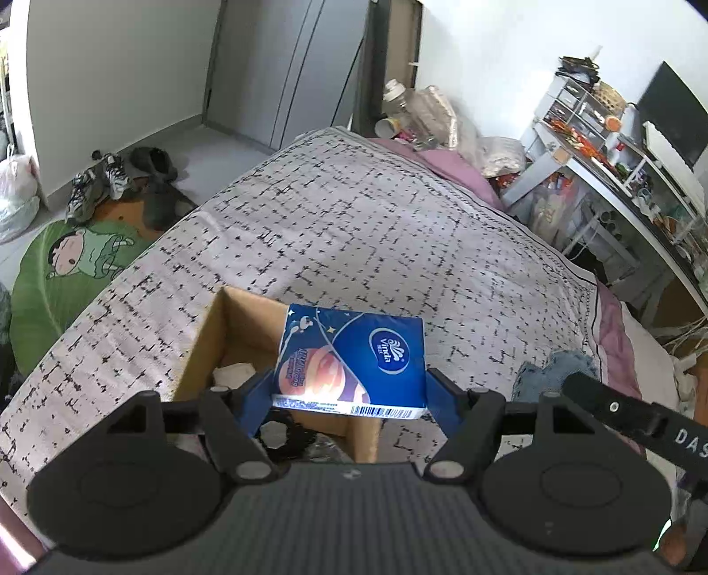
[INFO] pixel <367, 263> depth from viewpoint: 0.47m
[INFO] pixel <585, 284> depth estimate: 0.65m
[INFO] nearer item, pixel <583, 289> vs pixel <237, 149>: pixel <583, 289>
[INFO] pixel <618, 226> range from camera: 0.86m
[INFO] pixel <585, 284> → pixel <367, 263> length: 0.57m
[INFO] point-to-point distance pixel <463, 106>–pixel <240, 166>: 0.94m
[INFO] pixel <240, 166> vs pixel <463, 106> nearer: pixel <463, 106>
